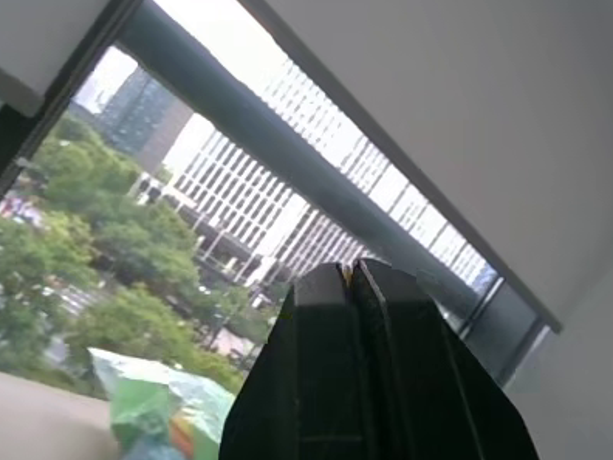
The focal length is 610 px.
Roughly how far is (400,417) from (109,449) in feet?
1.755

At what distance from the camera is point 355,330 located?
73 mm

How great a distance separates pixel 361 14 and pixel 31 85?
0.538 m

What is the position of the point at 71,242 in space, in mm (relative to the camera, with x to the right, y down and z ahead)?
(-412, 22, 1056)

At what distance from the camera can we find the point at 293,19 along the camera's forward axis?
966mm

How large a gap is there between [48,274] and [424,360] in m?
1.080

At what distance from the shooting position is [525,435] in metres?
0.062

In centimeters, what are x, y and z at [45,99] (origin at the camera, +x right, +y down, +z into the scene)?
(-35.9, -18.0, 83.0)

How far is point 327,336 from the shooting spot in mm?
70

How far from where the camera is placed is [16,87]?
780 mm

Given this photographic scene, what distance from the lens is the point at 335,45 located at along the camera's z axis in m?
1.016

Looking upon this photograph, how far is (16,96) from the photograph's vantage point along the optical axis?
0.783m

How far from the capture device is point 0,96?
2.536 feet

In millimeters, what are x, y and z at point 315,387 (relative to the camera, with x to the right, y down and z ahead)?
(1, 17, 64)

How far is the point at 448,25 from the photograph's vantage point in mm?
1114
